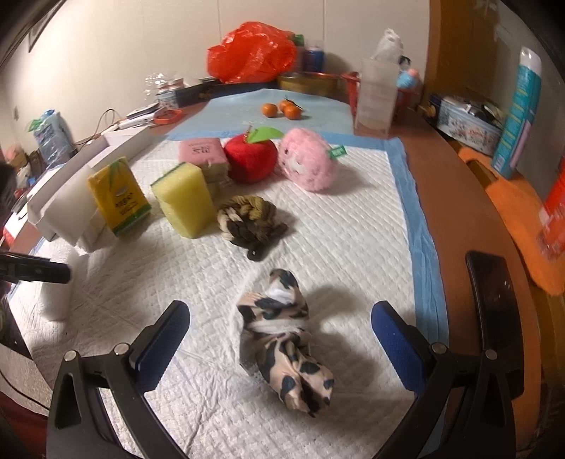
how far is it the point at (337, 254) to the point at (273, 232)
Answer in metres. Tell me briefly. About 0.060 meters.
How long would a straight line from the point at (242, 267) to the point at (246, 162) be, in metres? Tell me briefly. ~0.113 meters
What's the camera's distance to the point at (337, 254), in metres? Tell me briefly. Around 0.186 meters.
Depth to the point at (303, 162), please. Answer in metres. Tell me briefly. About 0.217 meters.
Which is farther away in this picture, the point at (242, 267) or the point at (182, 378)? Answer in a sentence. My answer is the point at (242, 267).
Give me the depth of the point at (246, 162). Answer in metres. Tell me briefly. Around 0.223 meters.
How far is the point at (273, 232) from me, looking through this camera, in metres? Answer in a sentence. It's about 0.193 meters away.
